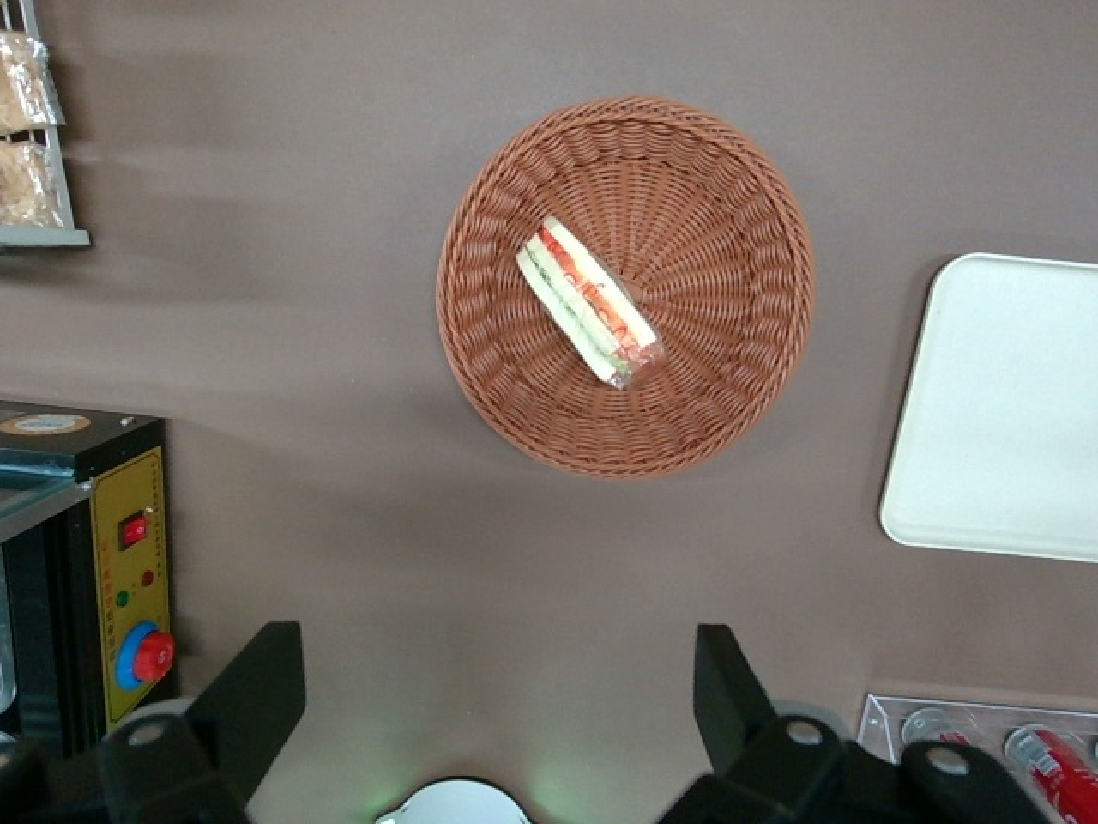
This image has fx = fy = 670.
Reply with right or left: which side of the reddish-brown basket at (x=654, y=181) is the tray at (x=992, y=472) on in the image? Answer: right
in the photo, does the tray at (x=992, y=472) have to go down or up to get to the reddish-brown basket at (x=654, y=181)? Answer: up
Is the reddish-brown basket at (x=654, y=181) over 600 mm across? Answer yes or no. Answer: no
